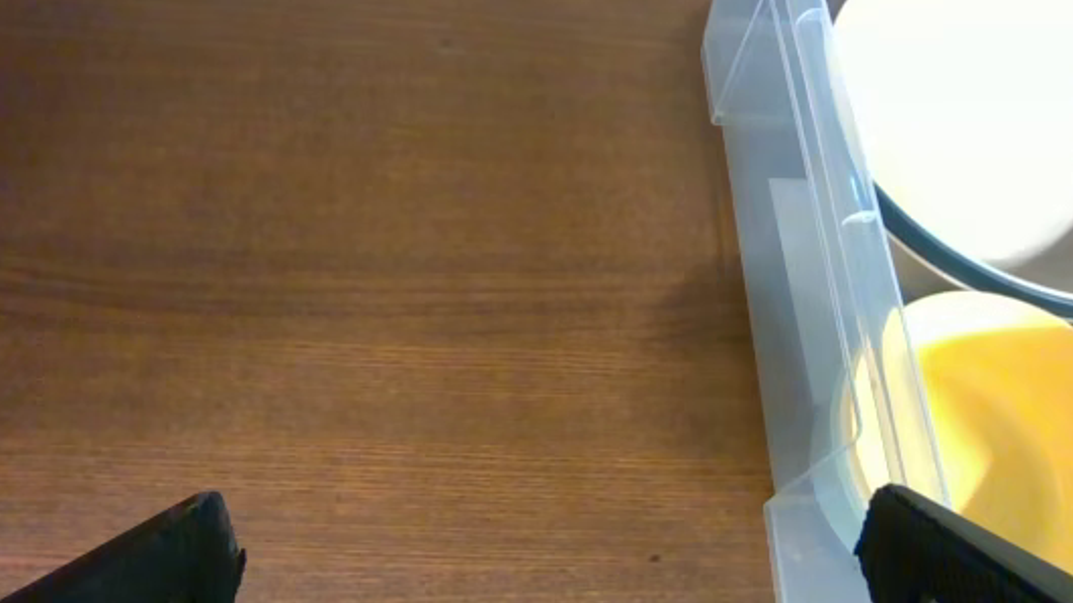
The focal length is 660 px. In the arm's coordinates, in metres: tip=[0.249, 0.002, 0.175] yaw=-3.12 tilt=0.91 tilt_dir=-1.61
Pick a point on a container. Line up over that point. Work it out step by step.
Container: at (831, 342)
Where the gripper would land: (517, 579)
Gap right in the image: about 0.096 m
Gap up in the image: about 0.067 m
Image right, in the arm's axes = (cos(yaw), sin(yaw)) = (cos(-3.12), sin(-3.12)) = (-1.000, -0.022)
Image up, in the arm's axes = (-sin(yaw), cos(yaw)) = (0.022, -1.000)
Move = gap right * image right + gap up * image up = 0.096 * (-1.000, -0.022) + 0.067 * (0.022, -1.000) = (-0.095, -0.069) m
Target = tip + move = (0.249, 0.002) + (-0.095, -0.069) = (0.154, -0.067) m
Length of the move = sqrt((-0.095)^2 + (-0.069)^2) = 0.117 m
Already lined up (within 0.02 m)? 0.117 >= 0.02, so no
